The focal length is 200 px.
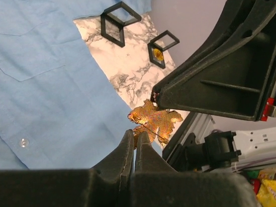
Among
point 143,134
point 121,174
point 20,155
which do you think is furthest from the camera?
point 20,155

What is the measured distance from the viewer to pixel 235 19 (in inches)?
6.34

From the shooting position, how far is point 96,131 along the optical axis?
35.6 cm

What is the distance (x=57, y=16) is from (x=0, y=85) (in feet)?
0.615

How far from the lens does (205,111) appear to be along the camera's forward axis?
14.9 centimetres

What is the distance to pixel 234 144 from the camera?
463 millimetres

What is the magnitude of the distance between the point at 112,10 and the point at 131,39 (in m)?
0.107

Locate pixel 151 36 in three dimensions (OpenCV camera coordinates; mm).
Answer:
(45, -225, 671)

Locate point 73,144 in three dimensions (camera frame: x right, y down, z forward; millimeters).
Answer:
(-102, 65, 315)

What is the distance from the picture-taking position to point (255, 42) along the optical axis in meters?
0.141

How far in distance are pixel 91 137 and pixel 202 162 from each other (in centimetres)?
31.9

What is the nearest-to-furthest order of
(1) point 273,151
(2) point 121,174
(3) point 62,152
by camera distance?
(2) point 121,174, (3) point 62,152, (1) point 273,151

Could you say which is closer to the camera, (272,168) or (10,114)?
(10,114)

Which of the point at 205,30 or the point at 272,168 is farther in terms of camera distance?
the point at 272,168

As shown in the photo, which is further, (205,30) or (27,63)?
(205,30)

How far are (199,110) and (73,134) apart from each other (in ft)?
0.769

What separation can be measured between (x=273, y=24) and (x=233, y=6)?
0.042m

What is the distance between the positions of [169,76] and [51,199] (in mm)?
130

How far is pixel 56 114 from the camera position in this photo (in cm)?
31.4

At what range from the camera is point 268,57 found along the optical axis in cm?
14.2

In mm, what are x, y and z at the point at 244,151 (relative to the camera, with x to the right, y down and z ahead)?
(252, 113, 448)

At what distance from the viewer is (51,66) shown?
1.109ft

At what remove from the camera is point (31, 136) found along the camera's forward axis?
27.3cm
